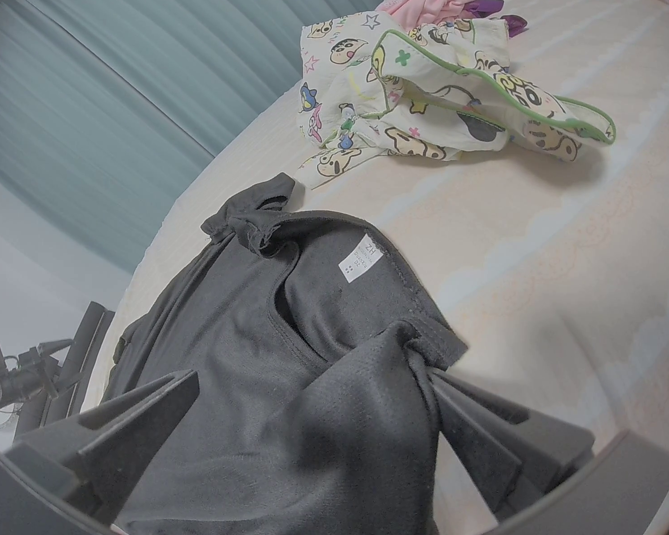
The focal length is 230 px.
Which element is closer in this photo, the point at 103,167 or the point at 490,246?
the point at 490,246

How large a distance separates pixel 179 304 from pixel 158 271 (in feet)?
1.091

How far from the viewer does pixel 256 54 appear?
994mm

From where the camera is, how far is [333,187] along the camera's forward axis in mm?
228

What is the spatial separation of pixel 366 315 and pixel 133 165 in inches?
77.53

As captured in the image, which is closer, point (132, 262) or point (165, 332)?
point (165, 332)

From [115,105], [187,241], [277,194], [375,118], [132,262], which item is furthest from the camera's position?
[132,262]

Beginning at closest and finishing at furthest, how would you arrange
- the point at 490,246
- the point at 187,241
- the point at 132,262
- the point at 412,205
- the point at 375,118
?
1. the point at 490,246
2. the point at 412,205
3. the point at 375,118
4. the point at 187,241
5. the point at 132,262

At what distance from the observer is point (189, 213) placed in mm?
635

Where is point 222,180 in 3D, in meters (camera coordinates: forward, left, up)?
(0.595, 0.319, 0.254)

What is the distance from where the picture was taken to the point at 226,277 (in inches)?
9.72

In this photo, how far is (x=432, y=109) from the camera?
13.6cm

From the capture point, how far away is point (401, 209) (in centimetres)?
16.4

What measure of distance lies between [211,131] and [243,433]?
1.672 meters

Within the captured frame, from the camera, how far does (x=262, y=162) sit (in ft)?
1.425

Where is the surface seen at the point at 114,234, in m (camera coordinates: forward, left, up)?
(1.542, 1.990, 0.285)

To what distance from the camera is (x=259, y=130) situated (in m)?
0.713

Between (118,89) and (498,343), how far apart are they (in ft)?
6.421

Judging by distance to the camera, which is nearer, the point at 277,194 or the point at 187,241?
the point at 277,194

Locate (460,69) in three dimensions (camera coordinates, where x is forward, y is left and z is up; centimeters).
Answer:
(8.5, -6.5, 9.3)

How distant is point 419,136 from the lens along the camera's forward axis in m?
0.147

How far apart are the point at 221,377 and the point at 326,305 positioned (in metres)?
0.111

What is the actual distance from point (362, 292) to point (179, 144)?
68.18 inches
